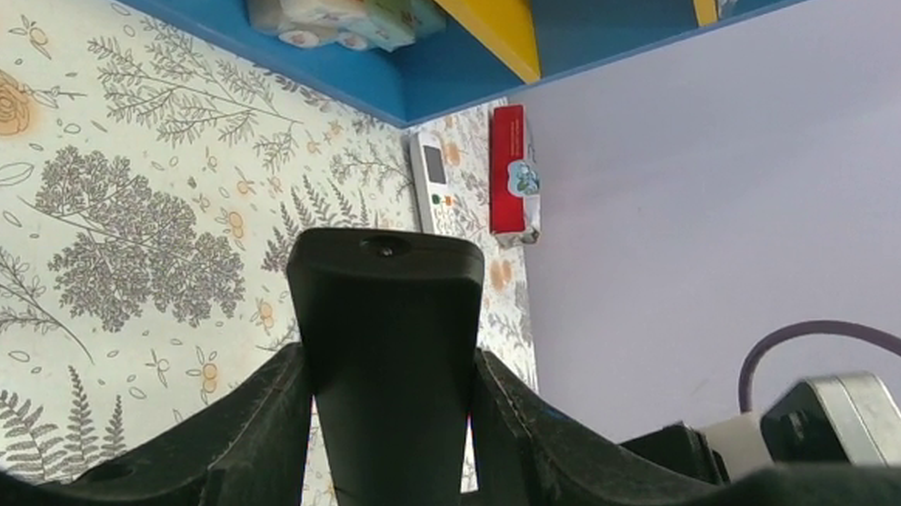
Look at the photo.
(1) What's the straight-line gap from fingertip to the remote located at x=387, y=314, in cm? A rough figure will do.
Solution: 3
